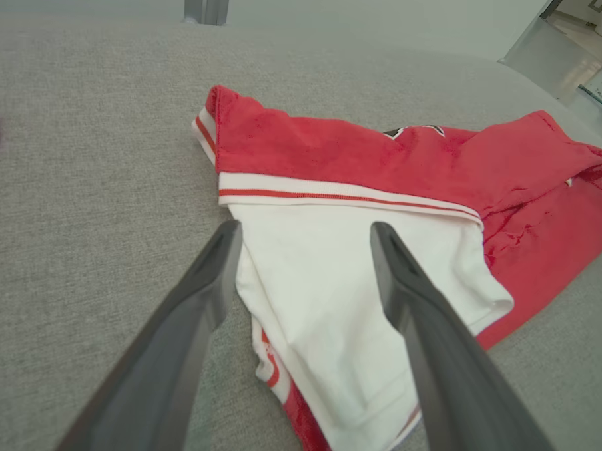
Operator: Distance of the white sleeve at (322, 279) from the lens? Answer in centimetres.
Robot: Around 16.2 centimetres.
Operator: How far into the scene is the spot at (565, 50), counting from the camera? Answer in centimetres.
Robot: Its depth is about 281.0 centimetres.
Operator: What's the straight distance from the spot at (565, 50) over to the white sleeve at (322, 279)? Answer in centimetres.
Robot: Around 390.5 centimetres, point to point.
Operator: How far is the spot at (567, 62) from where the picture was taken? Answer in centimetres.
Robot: It's about 257.8 centimetres away.
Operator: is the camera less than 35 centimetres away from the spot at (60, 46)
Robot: yes
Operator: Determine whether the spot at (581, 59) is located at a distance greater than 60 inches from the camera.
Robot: yes
